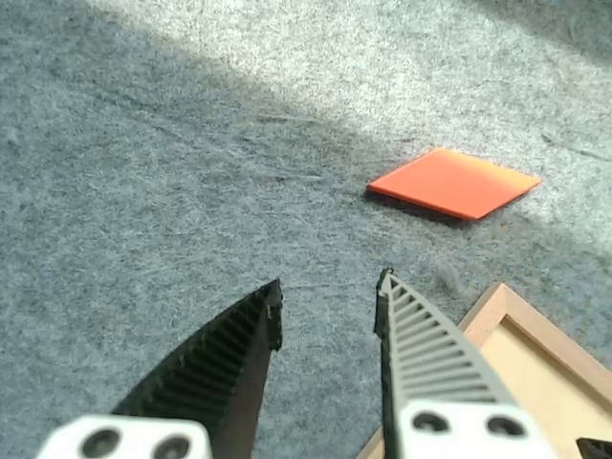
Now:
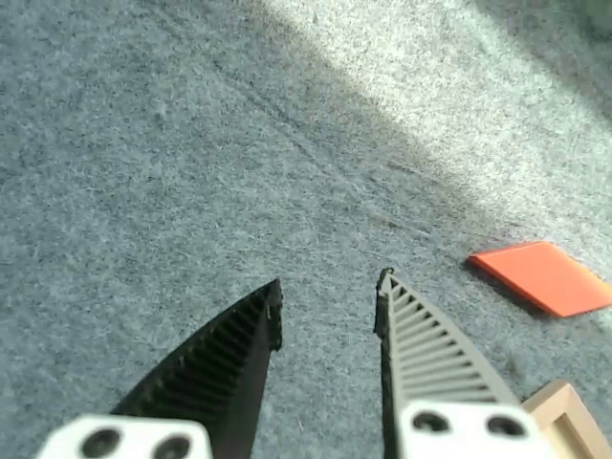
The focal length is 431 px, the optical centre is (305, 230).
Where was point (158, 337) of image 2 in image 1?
[77, 356]
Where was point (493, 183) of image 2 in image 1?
[373, 104]
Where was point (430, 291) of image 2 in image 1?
[337, 232]
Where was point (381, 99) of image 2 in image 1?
[231, 56]
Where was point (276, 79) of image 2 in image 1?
[118, 69]
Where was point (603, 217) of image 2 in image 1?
[500, 104]
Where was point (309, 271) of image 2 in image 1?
[207, 249]
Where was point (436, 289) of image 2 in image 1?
[343, 229]
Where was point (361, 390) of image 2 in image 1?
[295, 350]
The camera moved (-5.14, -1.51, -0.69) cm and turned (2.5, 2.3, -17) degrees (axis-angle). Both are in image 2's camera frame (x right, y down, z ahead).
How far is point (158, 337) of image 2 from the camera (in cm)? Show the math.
Same point in image 1: (77, 356)
Lens distortion: small
Without the rotation = (77, 356) rotated by (-2.5, -2.3, 17) degrees = (21, 302)
Parallax in x = 21 - 158 = -137 px
Pixels from centre = 21 - 305 = -284 px
Depth = (focal length * move right - pixels from centre * move ahead) / parallax = (431 * (-5.14) - (-284) * (-0.69)) / (-137) = (-2215.34 - 195.96) / (-137) = -2411.3 / (-137) = 17.6 cm
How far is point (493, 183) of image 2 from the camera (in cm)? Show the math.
Same point in image 1: (373, 104)
Lens distortion: small
Without the rotation = (373, 104) rotated by (-2.5, -2.3, 17) degrees = (385, 147)
Parallax in x = 385 - 493 = -108 px
Pixels from centre = 385 - 305 = 80 px
Depth = (focal length * move right - pixels from centre * move ahead) / parallax = (431 * (-5.14) - 80 * (-0.69)) / (-108) = (-2215.34 - (-55.2)) / (-108) = -2160.14 / (-108) = 20.0 cm
